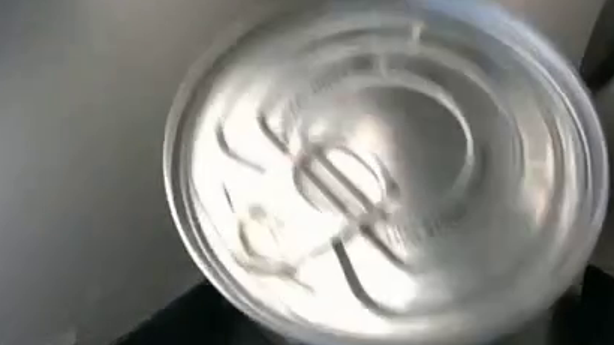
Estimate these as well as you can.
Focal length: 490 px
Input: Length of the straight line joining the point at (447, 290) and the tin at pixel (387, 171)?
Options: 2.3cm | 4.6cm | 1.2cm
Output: 2.3cm
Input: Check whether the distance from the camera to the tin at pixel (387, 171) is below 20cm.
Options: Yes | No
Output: Yes
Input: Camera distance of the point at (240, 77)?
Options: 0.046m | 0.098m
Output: 0.098m
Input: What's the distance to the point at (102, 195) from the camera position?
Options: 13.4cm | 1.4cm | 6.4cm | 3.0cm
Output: 13.4cm
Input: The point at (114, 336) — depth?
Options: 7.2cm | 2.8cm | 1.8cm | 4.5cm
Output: 7.2cm
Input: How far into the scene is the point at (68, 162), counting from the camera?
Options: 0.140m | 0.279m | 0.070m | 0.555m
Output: 0.140m
